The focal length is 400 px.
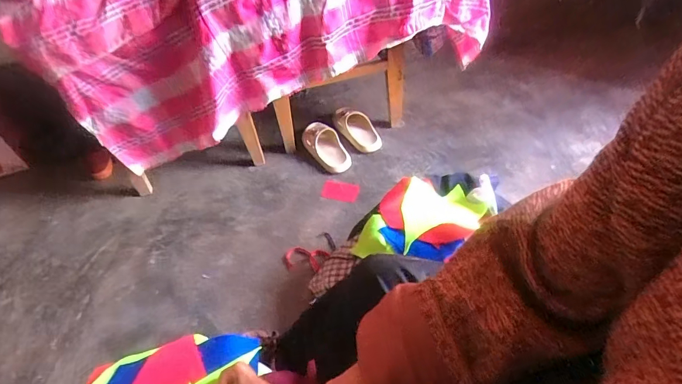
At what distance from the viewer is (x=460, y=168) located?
1124mm

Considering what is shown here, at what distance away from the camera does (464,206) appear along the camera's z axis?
2.641 ft

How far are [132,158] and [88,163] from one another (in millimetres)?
244

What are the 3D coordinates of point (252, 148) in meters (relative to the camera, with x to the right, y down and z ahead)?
(-0.258, -0.126, 1.180)

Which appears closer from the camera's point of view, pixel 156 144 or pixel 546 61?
pixel 156 144

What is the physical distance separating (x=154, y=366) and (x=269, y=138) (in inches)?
50.62

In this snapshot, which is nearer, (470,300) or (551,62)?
(470,300)

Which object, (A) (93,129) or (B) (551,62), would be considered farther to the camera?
(B) (551,62)

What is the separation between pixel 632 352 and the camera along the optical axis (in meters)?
0.24

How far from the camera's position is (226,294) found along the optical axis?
93.1cm

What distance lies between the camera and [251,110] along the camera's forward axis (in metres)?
0.98

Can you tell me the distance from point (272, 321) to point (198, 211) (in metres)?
0.42

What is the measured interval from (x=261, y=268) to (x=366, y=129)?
0.52 m

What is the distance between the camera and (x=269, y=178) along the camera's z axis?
1155 millimetres

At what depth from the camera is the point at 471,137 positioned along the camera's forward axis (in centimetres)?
119.9

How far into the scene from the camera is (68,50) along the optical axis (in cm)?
82.9

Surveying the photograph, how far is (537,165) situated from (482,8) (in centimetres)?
45.2

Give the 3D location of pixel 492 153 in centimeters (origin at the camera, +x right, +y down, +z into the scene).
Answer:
(43.3, -11.1, 114.9)

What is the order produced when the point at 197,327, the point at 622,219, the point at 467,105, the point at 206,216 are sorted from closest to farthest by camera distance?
the point at 622,219
the point at 197,327
the point at 206,216
the point at 467,105

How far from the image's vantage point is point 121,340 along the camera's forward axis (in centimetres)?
87.2

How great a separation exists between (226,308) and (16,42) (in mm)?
697

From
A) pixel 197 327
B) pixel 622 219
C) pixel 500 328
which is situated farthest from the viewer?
pixel 197 327

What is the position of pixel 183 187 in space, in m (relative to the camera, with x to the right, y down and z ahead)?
(-0.462, -0.013, 1.179)
